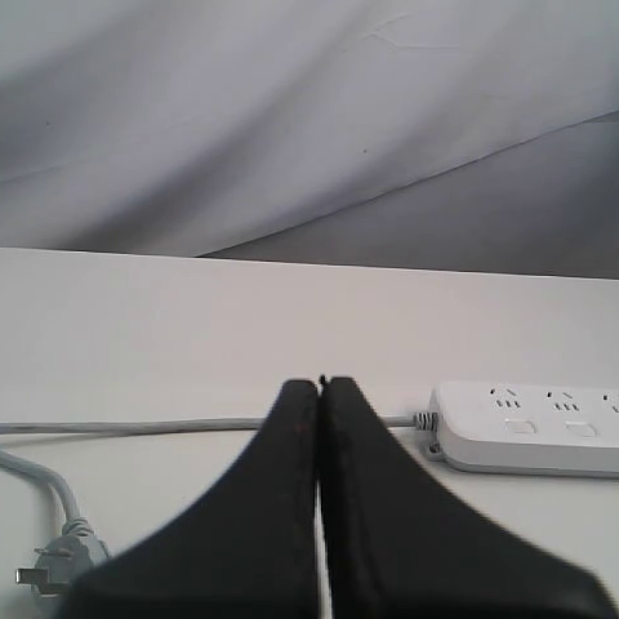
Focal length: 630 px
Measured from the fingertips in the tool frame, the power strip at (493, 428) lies 11.6 cm to the right, 16.4 cm down and 25.5 cm forward.
